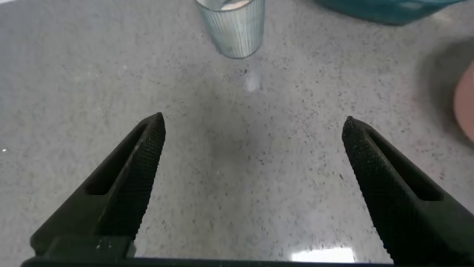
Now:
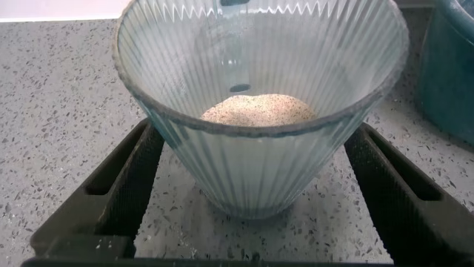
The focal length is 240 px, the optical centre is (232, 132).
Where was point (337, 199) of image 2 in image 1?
[277, 45]
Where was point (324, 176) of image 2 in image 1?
[272, 37]
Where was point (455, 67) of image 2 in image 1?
out of view
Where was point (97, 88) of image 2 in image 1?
[153, 16]
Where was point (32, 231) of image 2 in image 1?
[155, 81]
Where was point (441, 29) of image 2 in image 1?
out of view
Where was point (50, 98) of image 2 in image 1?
[130, 26]
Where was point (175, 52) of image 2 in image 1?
out of view
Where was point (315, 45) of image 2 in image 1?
out of view
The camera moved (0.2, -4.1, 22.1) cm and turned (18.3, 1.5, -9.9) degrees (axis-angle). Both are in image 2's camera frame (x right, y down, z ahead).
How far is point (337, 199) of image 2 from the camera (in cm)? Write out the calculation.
Same point in image 1: (277, 45)
Lens distortion: small
Without the rotation = (277, 45) rotated by (-18.3, -1.5, 9.9) degrees = (275, 133)
Shift in y = 133 − 199 = -66 px
Pixels from centre = 133 − 132 = 1 px
Depth = (focal length × move down − pixels from centre × move ahead) ÷ shift = (240 × (-4.1) − 1 × 22.1) ÷ (-66) = (-984 − 22.1) ÷ (-66) = -1006.1 ÷ (-66) = 15.2 cm
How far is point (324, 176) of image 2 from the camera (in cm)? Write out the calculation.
Same point in image 1: (272, 37)
Lens distortion: small
Without the rotation = (272, 37) rotated by (-18.3, -1.5, 9.9) degrees = (271, 125)
Shift in x = 271 − 324 = -53 px
Pixels from centre = 271 − 232 = 39 px
Depth = (focal length × move right − pixels from centre × move ahead) ÷ shift = (240 × 0.2 − 39 × 22.1) ÷ (-53) = (48 − 861.9) ÷ (-53) = -813.9 ÷ (-53) = 15.4 cm
